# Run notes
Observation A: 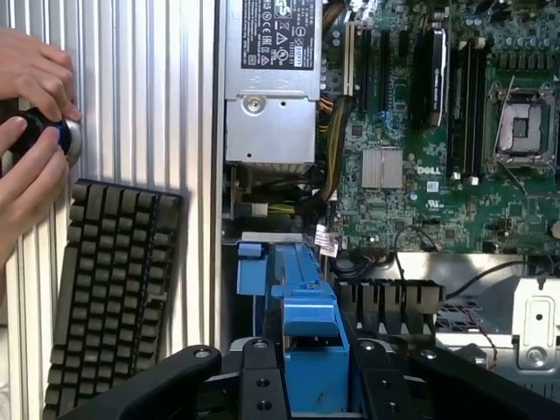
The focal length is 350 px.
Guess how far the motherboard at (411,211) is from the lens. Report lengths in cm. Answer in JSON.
{"value_cm": 39.2}
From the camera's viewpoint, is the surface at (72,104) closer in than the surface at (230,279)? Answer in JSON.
{"value": false}
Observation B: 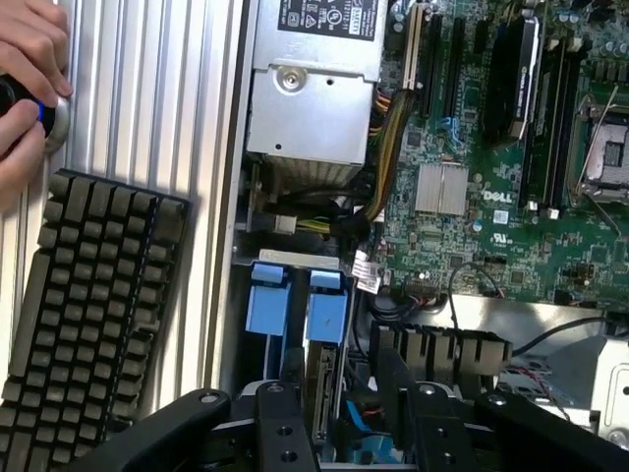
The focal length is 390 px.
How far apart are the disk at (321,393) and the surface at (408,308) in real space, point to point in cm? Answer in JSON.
{"value_cm": 14.6}
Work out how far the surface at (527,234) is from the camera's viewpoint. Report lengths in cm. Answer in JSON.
{"value_cm": 35.5}
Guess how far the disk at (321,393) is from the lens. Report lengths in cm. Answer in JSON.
{"value_cm": 22.6}
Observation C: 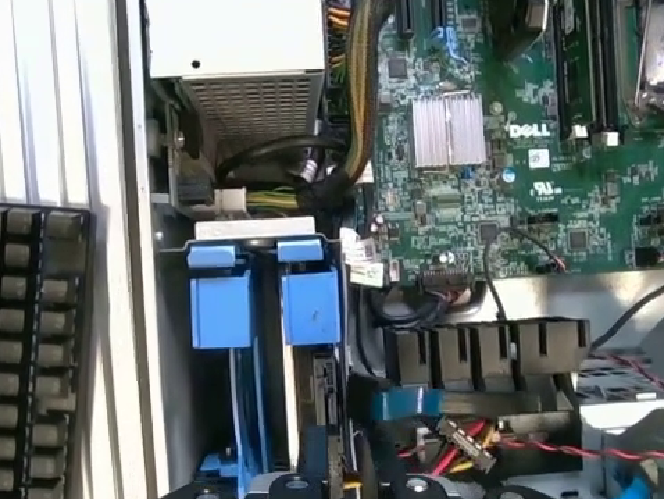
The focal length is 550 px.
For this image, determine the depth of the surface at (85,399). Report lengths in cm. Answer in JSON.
{"value_cm": 34.4}
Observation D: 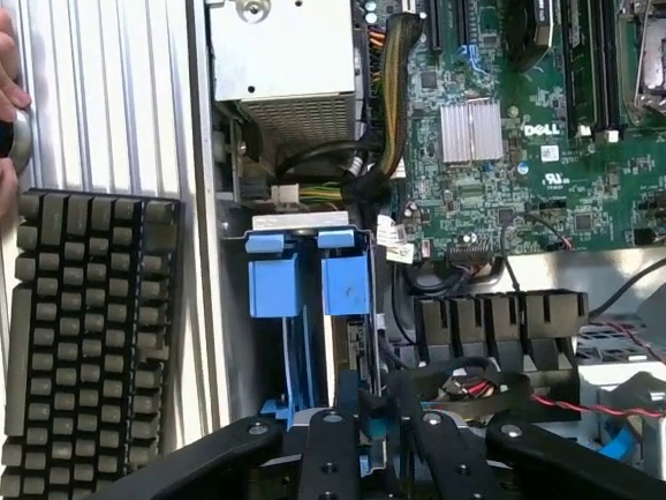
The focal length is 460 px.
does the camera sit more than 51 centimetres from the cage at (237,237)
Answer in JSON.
{"value": false}
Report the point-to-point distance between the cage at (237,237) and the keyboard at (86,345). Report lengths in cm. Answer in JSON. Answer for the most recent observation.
{"value_cm": 20.3}
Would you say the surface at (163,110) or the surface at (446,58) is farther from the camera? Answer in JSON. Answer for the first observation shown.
{"value": "surface at (163,110)"}
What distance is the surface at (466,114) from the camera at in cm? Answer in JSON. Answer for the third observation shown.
{"value_cm": 34.5}
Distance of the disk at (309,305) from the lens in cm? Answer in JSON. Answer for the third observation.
{"value_cm": 20.6}
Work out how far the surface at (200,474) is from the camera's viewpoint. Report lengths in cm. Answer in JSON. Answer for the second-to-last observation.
{"value_cm": 24.0}
